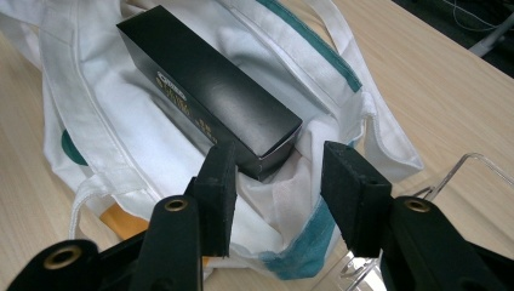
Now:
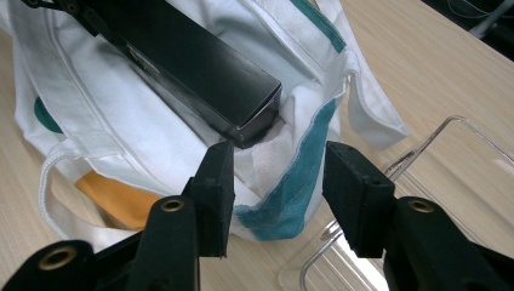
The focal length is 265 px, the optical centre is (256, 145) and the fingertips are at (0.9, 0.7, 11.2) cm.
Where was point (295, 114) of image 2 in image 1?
[312, 149]
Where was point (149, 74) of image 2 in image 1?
[172, 102]
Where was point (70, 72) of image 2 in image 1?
[95, 105]
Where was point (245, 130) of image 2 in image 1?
[265, 161]
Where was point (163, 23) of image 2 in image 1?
[187, 50]
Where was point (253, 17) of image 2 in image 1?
[270, 54]
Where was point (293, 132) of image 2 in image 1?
[311, 168]
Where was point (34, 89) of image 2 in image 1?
[62, 123]
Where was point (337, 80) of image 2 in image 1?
[354, 120]
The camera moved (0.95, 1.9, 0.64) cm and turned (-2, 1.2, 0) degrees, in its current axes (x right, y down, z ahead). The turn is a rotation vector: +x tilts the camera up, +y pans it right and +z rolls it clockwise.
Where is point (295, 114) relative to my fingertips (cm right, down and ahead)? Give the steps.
In image 1: (312, 149)
Lens distortion: small
Corrected for the turn = (312, 149) rotated by (2, -1.2, 0) degrees = (306, 140)
Parallax in y = 140 - 114 = 26 px
Pixels from centre = 140 - 145 = -5 px
Depth = (focal length * move down - pixels from centre * move ahead) / parallax = (265 * 1.9 - (-5) * 0.64) / 26 = (503.5 - (-3.2)) / 26 = 506.7 / 26 = 19.5 cm
Right of the camera = (x - centre x) * depth / focal length = (295 - 256) * 19.5 / 265 = 2.9 cm
Down from the camera = (y - centre y) * depth / focal length = (114 - 145) * 19.5 / 265 = -2.3 cm
From the fingertips = (right, down, depth) - fingertips = (2.9, -2.3, 19.5) - (0.9, 0.7, 11.2) = (2.0, -3.0, 8.3) cm
Between the fingers? no
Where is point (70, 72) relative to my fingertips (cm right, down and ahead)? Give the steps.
In image 1: (95, 105)
Lens distortion: small
Corrected for the turn = (95, 105) rotated by (2, -1.2, 0) degrees = (86, 95)
Parallax in y = 95 - 72 = 23 px
Pixels from centre = 95 - 145 = -50 px
Depth = (focal length * move down - pixels from centre * move ahead) / parallax = (265 * 1.9 - (-50) * 0.64) / 23 = (503.5 - (-32)) / 23 = 535.5 / 23 = 23.3 cm
Right of the camera ≈ -16.5 cm
Down from the camera ≈ -6.5 cm
From the fingertips = (right, down, depth) - fingertips = (-16.5, -6.5, 23.3) - (0.9, 0.7, 11.2) = (-17.4, -7.2, 12.1) cm
Between the fingers? no
